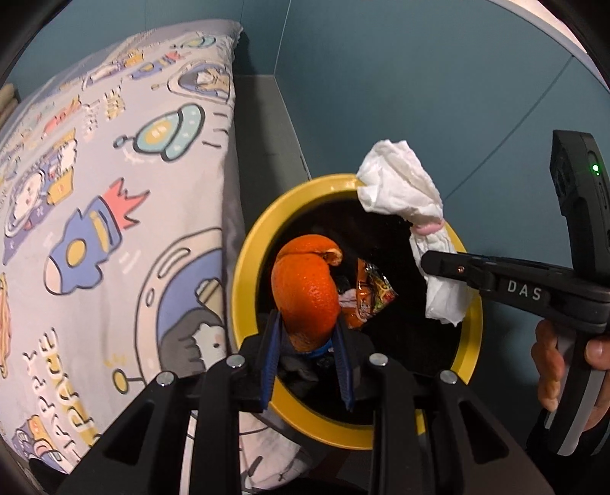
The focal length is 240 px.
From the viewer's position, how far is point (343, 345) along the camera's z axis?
0.288ft

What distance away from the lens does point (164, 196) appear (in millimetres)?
258

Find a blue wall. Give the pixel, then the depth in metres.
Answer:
[419,95], 0.326 metres

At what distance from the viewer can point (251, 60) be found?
1100 millimetres

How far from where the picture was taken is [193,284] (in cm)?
22.7

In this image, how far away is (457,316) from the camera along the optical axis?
158 millimetres

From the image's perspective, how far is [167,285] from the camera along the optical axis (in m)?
0.217

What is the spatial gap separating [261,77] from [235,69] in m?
0.194

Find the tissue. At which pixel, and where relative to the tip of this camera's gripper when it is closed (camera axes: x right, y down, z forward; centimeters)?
(400, 183), offset (6.6, -8.7, 1.7)

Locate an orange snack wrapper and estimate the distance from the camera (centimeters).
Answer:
(370, 293), 35.0 centimeters

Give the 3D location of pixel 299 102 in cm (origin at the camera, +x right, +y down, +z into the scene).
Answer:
(-2.5, -72.2, 91.0)

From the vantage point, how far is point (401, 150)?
0.147 metres

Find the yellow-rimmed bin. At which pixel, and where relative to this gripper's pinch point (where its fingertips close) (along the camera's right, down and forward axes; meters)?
(247, 251), offset (-0.045, -0.040, 0.052)

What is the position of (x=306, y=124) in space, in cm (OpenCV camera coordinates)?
(0.7, -57.2, 88.1)

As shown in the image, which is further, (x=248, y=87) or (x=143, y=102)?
(x=248, y=87)

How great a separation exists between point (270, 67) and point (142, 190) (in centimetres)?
153.2

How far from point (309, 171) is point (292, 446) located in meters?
0.932

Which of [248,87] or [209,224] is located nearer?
[209,224]

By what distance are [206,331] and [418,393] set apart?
206mm

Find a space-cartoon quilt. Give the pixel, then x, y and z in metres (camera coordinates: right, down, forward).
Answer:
(114, 190), at (-0.275, -0.098, 0.243)

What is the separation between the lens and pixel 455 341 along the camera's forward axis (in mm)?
222
